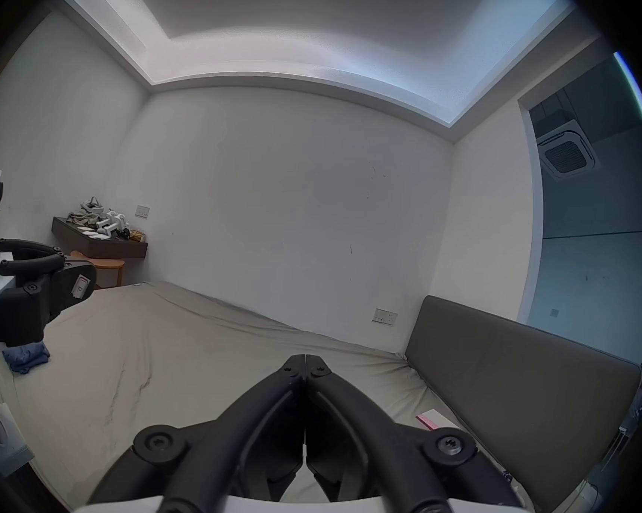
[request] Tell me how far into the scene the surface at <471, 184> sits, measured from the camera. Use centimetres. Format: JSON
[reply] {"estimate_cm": 122.7}
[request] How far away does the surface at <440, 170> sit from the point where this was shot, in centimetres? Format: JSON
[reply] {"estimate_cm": 150.1}
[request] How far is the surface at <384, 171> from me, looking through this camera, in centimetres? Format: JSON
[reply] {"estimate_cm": 148.1}
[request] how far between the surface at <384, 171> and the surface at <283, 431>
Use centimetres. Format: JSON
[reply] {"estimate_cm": 166.0}
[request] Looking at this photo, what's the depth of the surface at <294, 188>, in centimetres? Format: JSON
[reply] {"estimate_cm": 145.5}
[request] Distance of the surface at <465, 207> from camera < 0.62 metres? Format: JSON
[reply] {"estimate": false}
